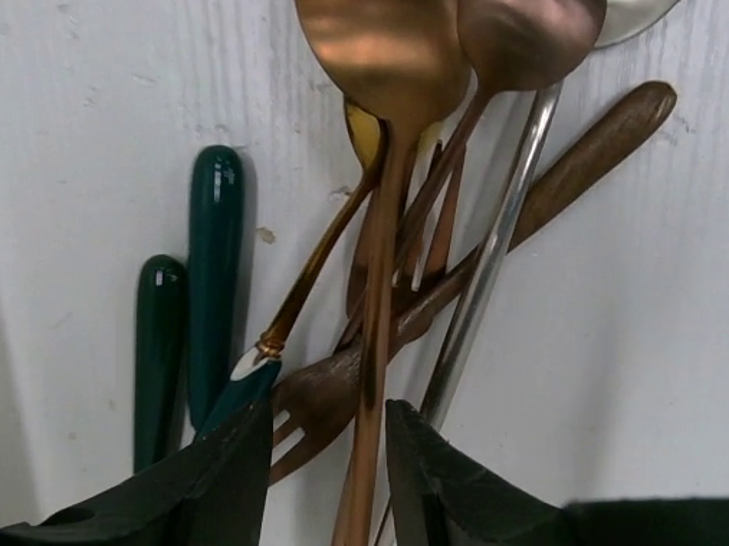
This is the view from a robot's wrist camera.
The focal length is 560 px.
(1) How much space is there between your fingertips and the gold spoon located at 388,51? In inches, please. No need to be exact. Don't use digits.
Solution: three inches
